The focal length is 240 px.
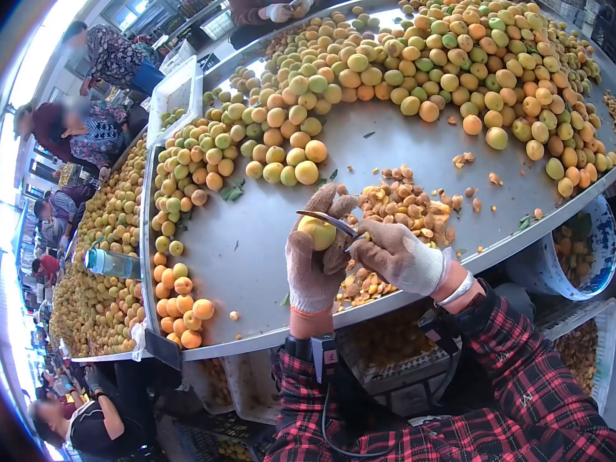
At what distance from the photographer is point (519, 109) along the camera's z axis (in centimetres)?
32.4

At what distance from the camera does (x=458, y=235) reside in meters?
0.372

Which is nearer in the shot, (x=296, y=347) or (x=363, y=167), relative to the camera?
(x=296, y=347)

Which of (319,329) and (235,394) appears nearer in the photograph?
(319,329)

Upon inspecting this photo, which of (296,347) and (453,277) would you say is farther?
(296,347)

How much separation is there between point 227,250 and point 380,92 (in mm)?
536

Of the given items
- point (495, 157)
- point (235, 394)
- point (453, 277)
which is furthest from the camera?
point (235, 394)

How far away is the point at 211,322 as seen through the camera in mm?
542

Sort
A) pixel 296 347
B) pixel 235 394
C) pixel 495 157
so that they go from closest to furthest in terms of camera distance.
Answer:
pixel 296 347
pixel 495 157
pixel 235 394

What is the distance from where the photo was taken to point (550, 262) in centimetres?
31.4

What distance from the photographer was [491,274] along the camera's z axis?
2.045ft

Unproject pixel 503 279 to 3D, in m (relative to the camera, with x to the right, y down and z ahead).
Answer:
(0.660, 0.164, 0.591)

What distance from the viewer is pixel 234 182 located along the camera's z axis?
1.992ft

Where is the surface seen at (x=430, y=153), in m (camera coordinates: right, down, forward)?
(0.257, -0.169, 0.440)

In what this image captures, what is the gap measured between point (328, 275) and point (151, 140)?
0.953 metres

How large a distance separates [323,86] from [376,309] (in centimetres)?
48.8

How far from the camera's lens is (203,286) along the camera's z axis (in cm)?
56.8

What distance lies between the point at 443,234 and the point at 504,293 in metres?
0.153

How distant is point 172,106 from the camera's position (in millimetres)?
867

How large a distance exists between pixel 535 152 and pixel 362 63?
44.0cm

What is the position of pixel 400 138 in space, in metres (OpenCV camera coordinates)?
(0.202, -0.210, 0.476)

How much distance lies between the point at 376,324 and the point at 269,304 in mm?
383

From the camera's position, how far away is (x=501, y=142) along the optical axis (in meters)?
0.346
